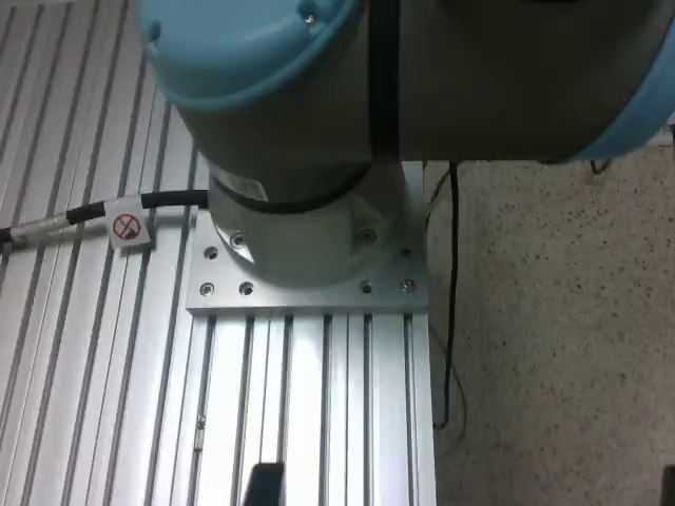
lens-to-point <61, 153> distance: 582 mm
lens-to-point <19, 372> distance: 495 mm
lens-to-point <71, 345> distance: 500 mm
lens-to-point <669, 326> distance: 1312 mm
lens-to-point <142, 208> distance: 511 mm
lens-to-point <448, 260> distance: 1394 mm
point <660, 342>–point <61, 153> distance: 1175 mm
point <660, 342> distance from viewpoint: 1299 mm
